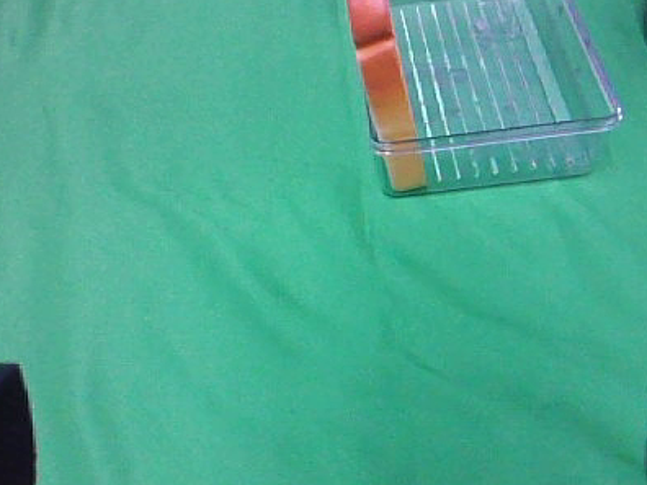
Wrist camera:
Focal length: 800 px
**Question:** Is the surface at (525,448) nearer the camera than the surface at (13,474), or is it the reverse? Answer in a sentence.
**Answer:** Comparing the surface at (525,448) with the surface at (13,474), the nearer to the camera is the surface at (13,474).

**Question:** How far is it from the surface at (278,211) over to the leaning bread at (368,28)? (Unit: mm) Answer in a sentence.
**Answer:** Taking depth into account, the surface at (278,211) and the leaning bread at (368,28) are 128mm apart.

**Question:** How far into the scene is the leaning bread at (368,28), counting from the camera? (Unit: mm) Answer in a sentence.
**Answer:** Looking through the camera, the leaning bread at (368,28) is about 373mm away.

**Question:** distance from camera to the surface at (332,275)? (Unit: mm) Answer in a sentence.
**Answer:** Looking through the camera, the surface at (332,275) is about 430mm away.

**Question:** depth from camera for the surface at (97,363)
(Unit: mm) Answer in a sentence.
**Answer:** Seen from the camera, the surface at (97,363) lies at a depth of 410mm.

**Question:** Q: distance between the surface at (13,474) and the surface at (97,363)? (Unit: mm) Answer in a sentence.
**Answer:** The real-world distance between the surface at (13,474) and the surface at (97,363) is approximately 304mm.

**Question:** Is the separation between the surface at (355,462) and the camera under 200mm?
**Answer:** Nope.

